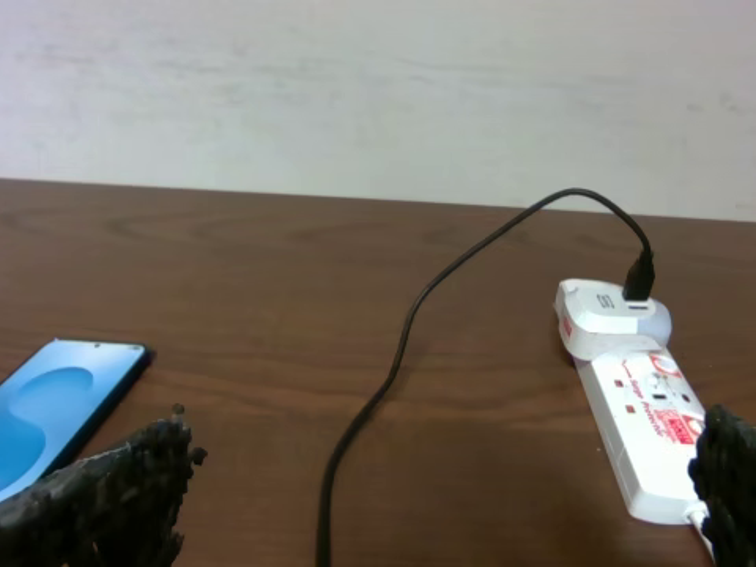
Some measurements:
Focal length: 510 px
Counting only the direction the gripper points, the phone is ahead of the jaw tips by 6 in.
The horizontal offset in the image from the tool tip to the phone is 9 in left.
